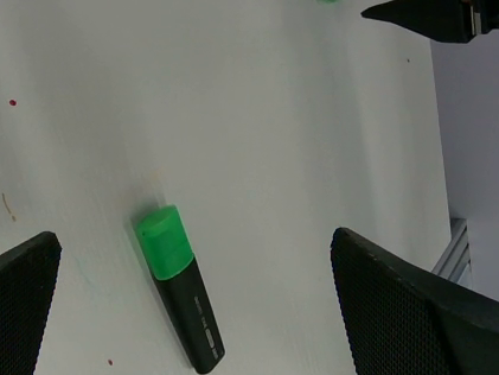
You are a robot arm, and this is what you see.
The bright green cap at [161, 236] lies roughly 9.8cm from the fingertips.
